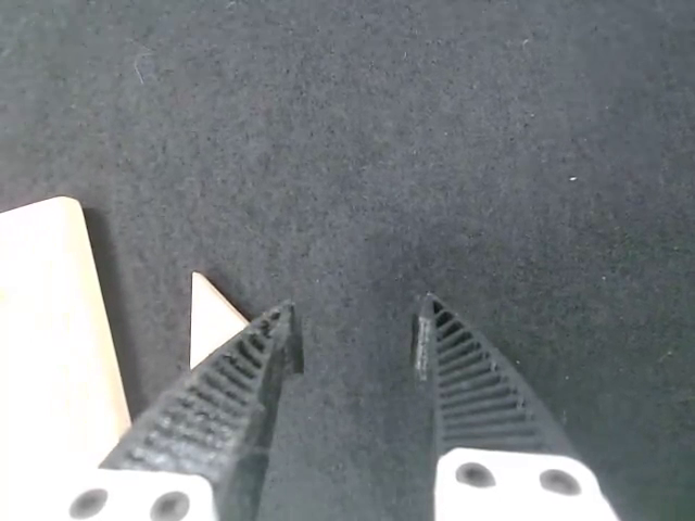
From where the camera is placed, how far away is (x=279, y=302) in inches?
6.37

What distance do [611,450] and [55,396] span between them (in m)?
0.176

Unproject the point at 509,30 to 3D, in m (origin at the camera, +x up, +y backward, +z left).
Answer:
(0.073, -0.163, -0.055)

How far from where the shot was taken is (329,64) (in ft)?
0.549

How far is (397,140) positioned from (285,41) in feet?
0.171

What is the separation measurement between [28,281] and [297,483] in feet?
0.365

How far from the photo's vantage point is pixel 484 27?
0.538ft

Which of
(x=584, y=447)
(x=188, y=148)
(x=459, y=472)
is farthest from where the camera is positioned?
(x=188, y=148)

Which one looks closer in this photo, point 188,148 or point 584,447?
point 584,447

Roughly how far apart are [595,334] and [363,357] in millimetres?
72

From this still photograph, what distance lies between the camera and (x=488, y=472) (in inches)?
3.03

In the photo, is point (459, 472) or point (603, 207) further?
point (603, 207)

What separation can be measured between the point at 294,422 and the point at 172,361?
45mm

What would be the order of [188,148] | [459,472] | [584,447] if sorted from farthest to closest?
[188,148] > [584,447] > [459,472]

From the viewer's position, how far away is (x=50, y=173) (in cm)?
17.3

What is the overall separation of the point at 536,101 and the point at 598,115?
0.064 feet

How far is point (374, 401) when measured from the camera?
0.156 metres

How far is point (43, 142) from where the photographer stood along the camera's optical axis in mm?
174

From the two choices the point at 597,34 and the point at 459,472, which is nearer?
the point at 459,472

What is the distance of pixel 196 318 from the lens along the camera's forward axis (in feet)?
0.514

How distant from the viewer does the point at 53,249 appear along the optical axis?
0.547 ft

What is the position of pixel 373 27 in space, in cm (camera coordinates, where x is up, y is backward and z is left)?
(7.6, -16.7, -1.1)

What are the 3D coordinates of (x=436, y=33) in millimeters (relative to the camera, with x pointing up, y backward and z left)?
(73, -165, -32)
